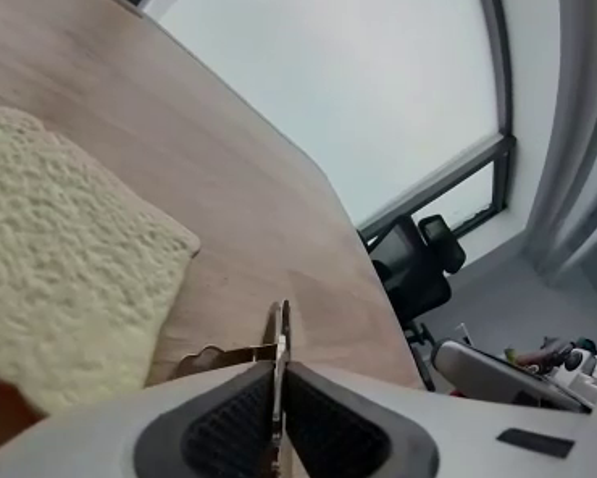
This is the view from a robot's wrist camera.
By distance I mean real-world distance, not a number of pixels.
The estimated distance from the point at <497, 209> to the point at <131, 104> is two thousand five hundred seventy millimetres.
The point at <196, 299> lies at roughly one hundred twenty-eight millimetres from the camera.
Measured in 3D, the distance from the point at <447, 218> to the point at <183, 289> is two thousand one hundred ninety-seven millimetres.
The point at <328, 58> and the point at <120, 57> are eight hundred twenty-two millimetres apart.
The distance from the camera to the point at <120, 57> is one hundred eighty-five millimetres.
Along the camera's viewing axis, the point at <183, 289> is one hundred twenty-four millimetres out.
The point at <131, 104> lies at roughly one hundred sixty-seven millimetres from the camera.
